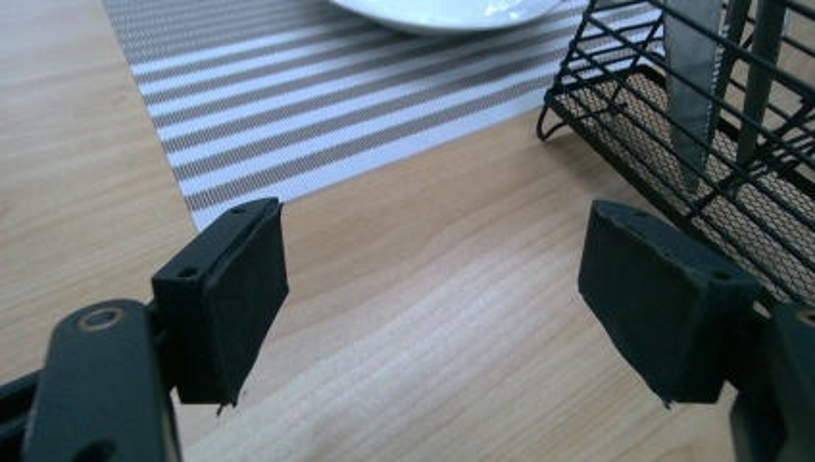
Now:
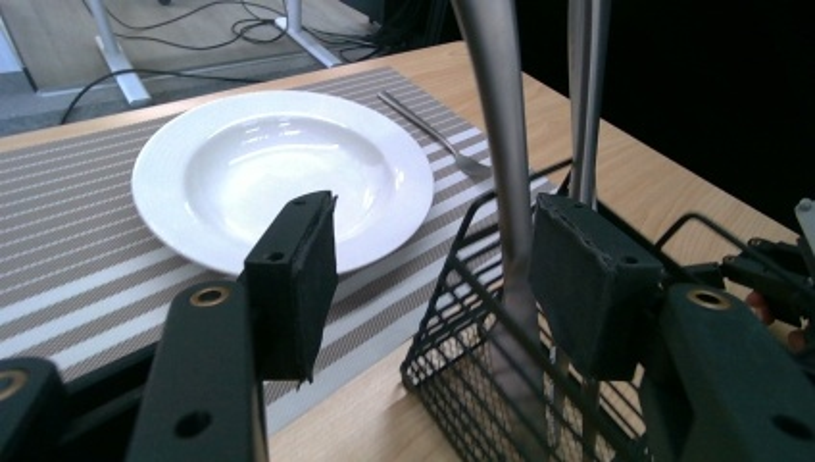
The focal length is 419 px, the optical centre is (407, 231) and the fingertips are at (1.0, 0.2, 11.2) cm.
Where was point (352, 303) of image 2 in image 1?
[484, 77]
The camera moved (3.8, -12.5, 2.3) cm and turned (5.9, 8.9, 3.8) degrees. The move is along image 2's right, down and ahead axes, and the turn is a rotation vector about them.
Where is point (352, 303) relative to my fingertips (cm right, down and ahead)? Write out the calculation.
Match in image 1: (484, 77)
Lens distortion: small
Without the rotation = (484, 77) rotated by (-5.9, -8.9, -3.8) degrees = (408, 124)
Shift in y = 124 - 303 = -179 px
Pixels from centre = 124 - 231 = -107 px
Depth = (focal length · move down - pixels from centre · move ahead) / shift = (419 · (-12.5) - (-107) · 2.3) / (-179) = (-5237.5 - (-246.1)) / (-179) = -4991.4 / (-179) = 27.9 cm
Right of the camera = (x - centre x) · depth / focal length = (352 - 407) · 27.9 / 419 = -3.7 cm
Down from the camera = (y - centre y) · depth / focal length = (303 - 231) · 27.9 / 419 = 4.8 cm
From the fingertips = (right, down, depth) - fingertips = (-3.7, 4.8, 27.9) - (1.0, 0.2, 11.2) = (-4.7, 4.6, 16.7) cm
Between the fingers? no
